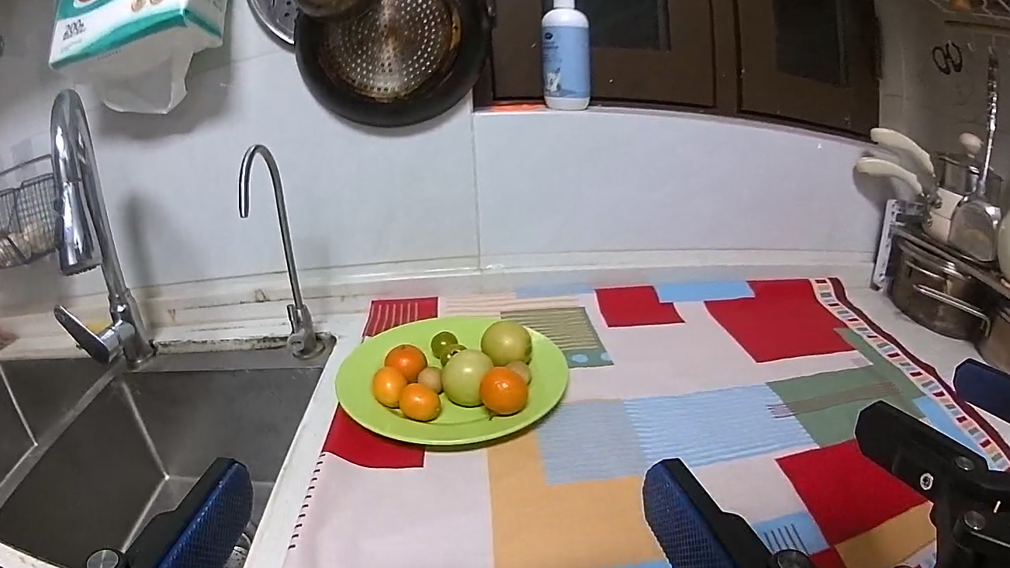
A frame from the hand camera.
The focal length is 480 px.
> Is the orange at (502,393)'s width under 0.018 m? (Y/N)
N
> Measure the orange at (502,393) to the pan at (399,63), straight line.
0.365 m
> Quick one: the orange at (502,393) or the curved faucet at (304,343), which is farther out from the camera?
The curved faucet
